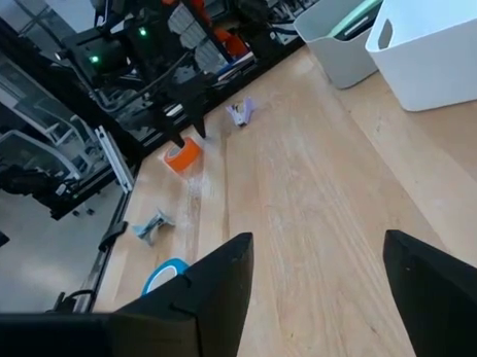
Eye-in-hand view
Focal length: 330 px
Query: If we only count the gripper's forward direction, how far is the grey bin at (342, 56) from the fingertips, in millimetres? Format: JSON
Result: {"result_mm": 350}
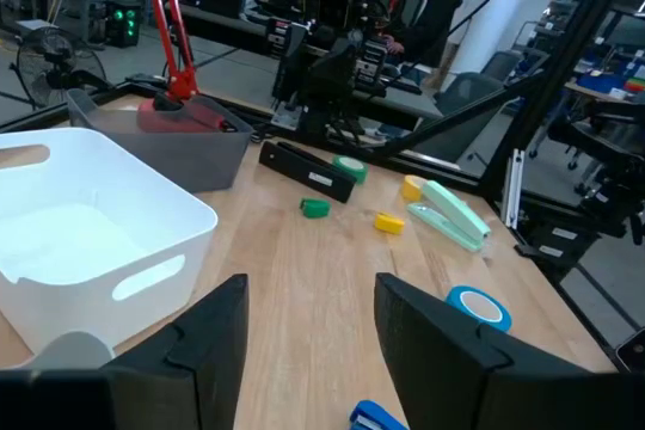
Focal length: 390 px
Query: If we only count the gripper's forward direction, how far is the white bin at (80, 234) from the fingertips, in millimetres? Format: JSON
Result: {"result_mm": 242}
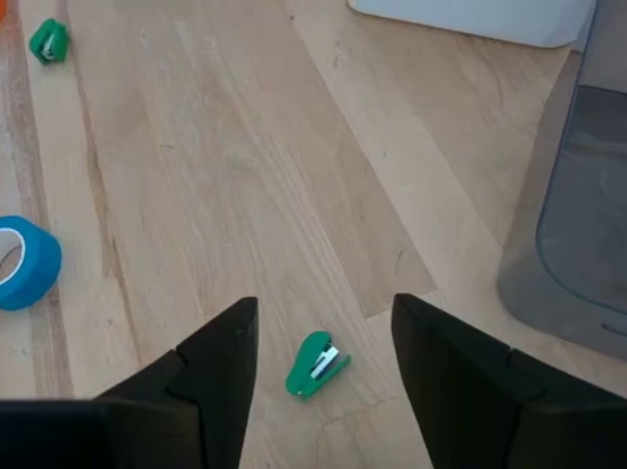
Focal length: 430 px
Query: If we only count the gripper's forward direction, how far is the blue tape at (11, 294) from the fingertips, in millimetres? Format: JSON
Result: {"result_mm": 149}
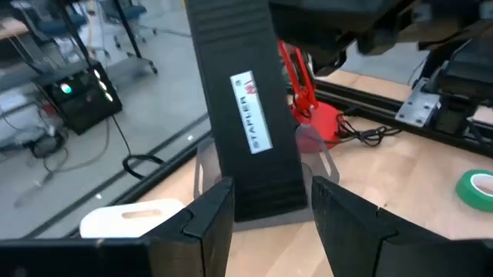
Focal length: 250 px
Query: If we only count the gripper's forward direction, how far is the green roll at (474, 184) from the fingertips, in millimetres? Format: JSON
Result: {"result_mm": 223}
